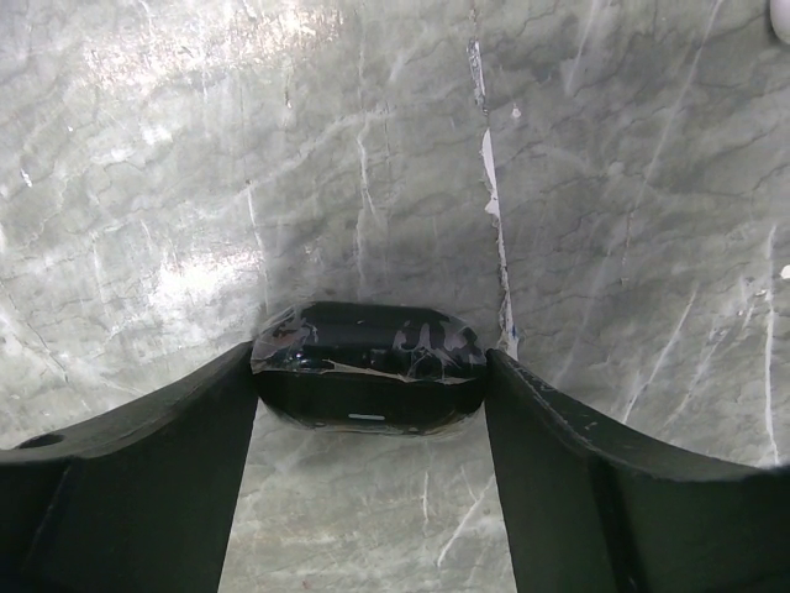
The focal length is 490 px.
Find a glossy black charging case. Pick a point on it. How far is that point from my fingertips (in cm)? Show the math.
Where the fingertips would meet: pixel (374, 357), depth ≈ 14.9 cm
Glossy black charging case: pixel (365, 358), depth ≈ 12.4 cm
Ahead = object depth - fingertip depth = 12.4 - 14.9 = -2.5 cm
Right of the fingertips ≈ -0.1 cm
Down from the fingertips ≈ -0.3 cm
Distance = √(ahead² + right² + down²) = √((-2.5)² + (-0.1)² + (-0.3)²) = 2.5 cm
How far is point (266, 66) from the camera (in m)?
0.120
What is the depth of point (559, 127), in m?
0.126
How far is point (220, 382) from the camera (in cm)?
11.2
